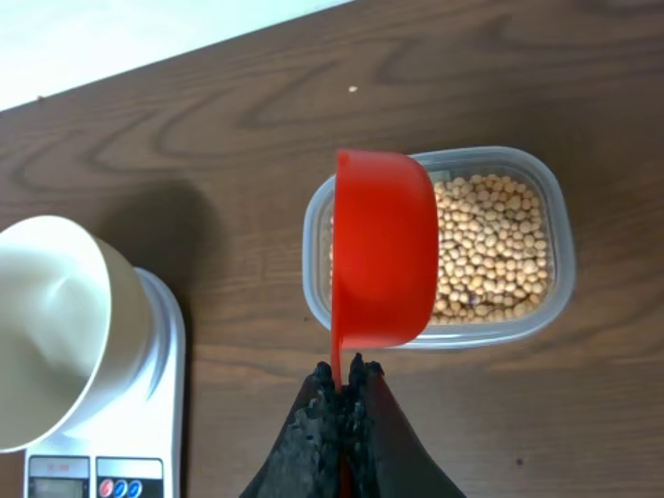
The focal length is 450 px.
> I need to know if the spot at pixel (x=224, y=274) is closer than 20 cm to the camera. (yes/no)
No.
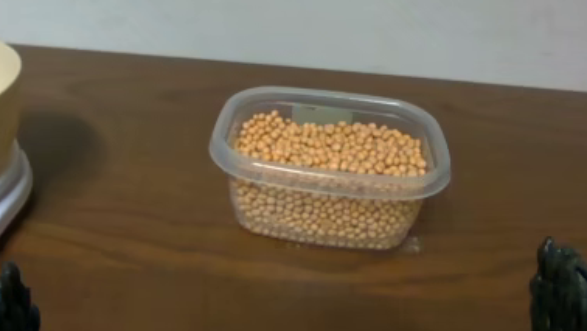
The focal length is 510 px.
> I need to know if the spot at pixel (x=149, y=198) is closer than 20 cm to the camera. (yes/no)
No.
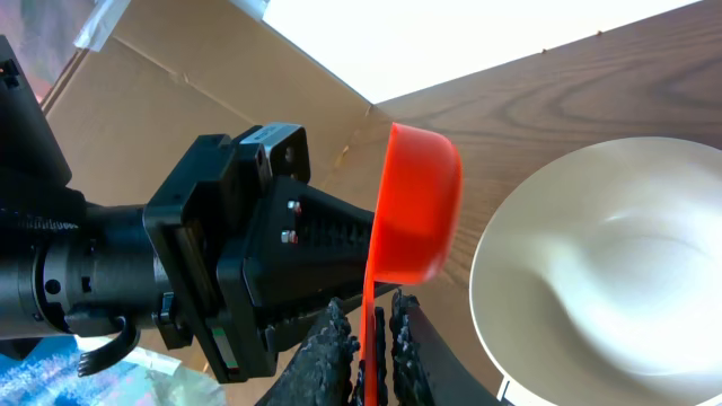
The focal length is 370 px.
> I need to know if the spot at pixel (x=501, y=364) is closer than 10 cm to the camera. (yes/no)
No.
